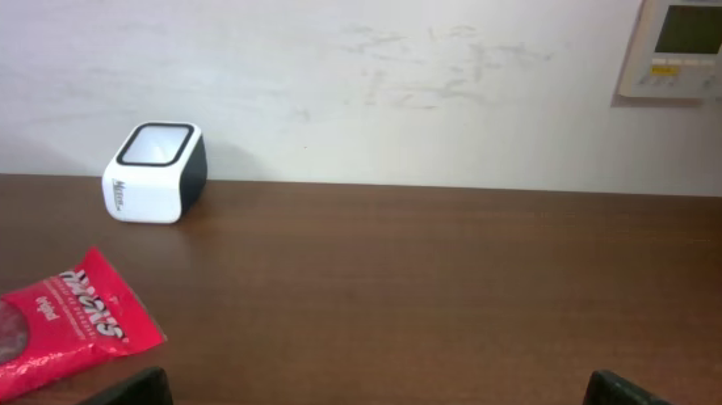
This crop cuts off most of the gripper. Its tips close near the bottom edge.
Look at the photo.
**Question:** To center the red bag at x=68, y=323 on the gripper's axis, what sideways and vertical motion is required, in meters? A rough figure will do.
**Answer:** Left: 0.23 m; down: 0.12 m.

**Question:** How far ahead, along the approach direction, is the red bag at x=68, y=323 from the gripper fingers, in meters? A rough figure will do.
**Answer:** Approximately 0.18 m.

